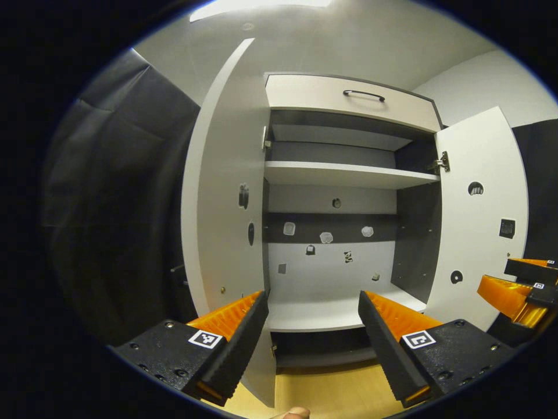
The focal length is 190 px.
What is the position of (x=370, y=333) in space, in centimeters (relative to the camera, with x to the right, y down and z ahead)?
(5.3, 8.9, 8.2)

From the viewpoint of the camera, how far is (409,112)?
34.9 cm

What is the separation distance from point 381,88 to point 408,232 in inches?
21.14

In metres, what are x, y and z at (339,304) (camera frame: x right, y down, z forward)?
(0.186, 0.357, 0.517)

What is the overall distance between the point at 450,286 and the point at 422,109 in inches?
23.45

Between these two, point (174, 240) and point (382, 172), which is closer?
point (382, 172)

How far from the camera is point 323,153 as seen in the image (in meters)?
0.62

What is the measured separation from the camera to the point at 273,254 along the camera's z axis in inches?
24.47

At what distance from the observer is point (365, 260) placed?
60.2 cm

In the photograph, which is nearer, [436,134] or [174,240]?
[436,134]

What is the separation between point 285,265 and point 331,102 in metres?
0.58

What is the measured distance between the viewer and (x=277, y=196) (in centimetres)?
61.6

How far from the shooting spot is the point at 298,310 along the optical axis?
504mm

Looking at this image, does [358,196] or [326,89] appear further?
[358,196]

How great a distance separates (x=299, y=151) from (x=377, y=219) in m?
0.40

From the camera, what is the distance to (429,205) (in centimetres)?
42.1

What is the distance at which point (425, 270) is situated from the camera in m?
0.41
